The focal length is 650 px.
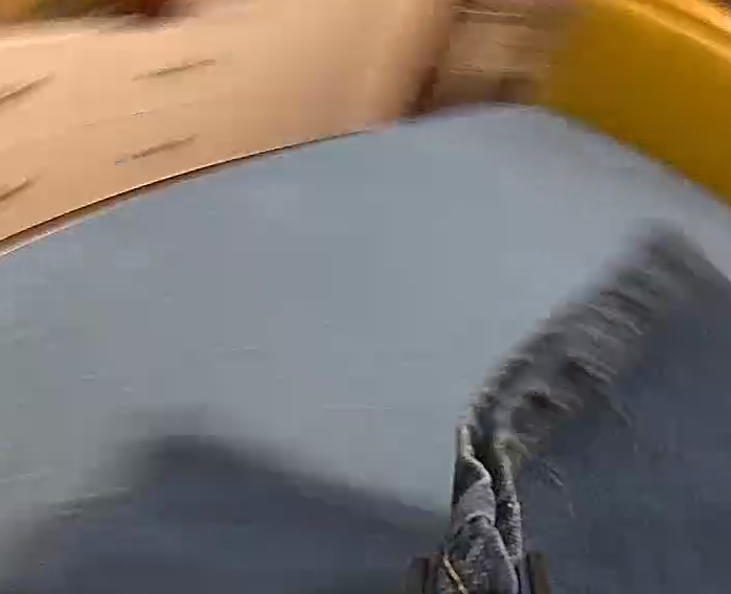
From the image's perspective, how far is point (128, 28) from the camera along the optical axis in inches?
57.17

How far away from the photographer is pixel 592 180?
1.007 m

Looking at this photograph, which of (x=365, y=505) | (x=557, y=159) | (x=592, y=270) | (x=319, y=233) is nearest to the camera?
(x=365, y=505)

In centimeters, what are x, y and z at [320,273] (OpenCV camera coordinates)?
(-3.3, -1.7, 46.9)

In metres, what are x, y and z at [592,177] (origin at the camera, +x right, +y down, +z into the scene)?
(0.365, -0.208, 1.021)

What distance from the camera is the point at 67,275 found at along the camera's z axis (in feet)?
1.261

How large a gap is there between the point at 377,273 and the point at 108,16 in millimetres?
1270

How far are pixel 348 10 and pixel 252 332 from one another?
6.971 feet

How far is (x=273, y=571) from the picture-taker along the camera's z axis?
9.91 inches

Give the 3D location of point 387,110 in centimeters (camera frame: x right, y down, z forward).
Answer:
(7.3, -83.4, 282.2)

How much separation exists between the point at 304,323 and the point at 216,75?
166.2cm

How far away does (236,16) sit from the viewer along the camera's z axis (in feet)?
5.851

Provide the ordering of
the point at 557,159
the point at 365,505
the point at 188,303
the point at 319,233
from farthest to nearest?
the point at 557,159, the point at 319,233, the point at 188,303, the point at 365,505

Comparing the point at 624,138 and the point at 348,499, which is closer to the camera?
the point at 348,499

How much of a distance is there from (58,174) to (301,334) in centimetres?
136.7

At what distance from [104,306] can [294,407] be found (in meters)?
0.134

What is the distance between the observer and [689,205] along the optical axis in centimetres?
116.6

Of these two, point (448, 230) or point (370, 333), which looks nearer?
point (370, 333)

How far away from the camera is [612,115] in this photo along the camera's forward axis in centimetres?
166.8

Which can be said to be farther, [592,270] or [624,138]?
[624,138]

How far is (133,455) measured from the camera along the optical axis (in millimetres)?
282

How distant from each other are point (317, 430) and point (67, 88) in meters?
1.382

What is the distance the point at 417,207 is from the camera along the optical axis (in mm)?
638
